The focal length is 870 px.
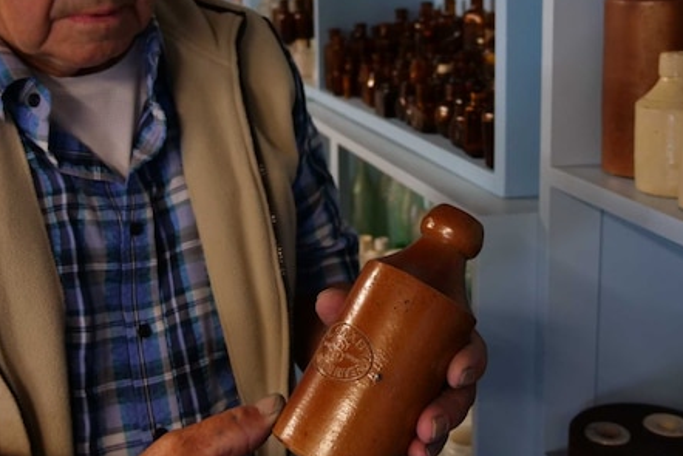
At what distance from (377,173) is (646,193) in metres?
1.23

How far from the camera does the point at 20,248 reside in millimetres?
864

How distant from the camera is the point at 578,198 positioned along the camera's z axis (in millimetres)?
1017

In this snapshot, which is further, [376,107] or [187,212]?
[376,107]

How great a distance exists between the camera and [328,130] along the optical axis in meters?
1.90

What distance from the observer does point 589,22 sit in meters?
1.01

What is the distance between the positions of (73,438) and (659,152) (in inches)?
26.0

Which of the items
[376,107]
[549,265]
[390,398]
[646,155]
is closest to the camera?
[390,398]

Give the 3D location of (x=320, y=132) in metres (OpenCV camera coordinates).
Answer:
(-0.05, -0.23, 2.03)

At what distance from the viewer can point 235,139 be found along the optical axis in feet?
3.34

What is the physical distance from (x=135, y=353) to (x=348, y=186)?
48.7 inches

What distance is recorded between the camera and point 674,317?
114 centimetres

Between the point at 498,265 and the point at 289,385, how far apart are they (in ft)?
0.97

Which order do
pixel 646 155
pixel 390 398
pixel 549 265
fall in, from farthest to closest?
pixel 549 265, pixel 646 155, pixel 390 398

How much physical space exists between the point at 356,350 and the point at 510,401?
0.50 metres

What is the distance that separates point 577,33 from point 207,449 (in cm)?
63

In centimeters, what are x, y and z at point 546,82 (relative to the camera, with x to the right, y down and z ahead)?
(25, -17, 103)

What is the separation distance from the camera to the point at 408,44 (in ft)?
5.68

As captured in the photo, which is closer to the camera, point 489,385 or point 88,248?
point 88,248

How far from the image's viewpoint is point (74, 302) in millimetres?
921

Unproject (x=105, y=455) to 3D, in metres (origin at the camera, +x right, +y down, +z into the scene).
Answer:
(-0.25, 0.24, 0.95)

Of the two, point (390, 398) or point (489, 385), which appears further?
point (489, 385)

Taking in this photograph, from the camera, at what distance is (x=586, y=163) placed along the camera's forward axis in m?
1.05
